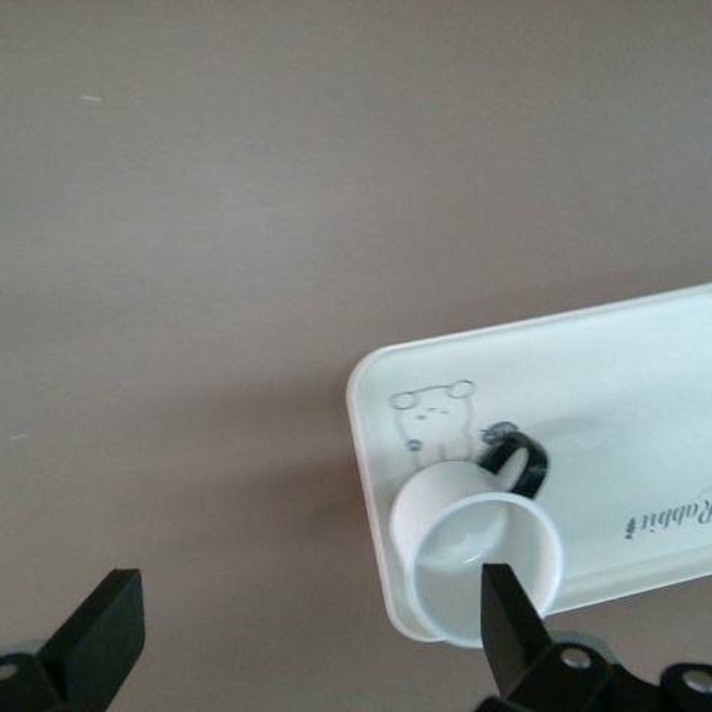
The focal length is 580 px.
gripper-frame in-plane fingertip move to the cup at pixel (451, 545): 3.3in right and 3.7in down.
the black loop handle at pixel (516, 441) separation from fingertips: 10.5in.
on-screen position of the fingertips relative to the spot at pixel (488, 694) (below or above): Above.
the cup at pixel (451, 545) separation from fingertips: 10.9in.
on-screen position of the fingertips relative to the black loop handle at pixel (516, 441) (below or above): Below.
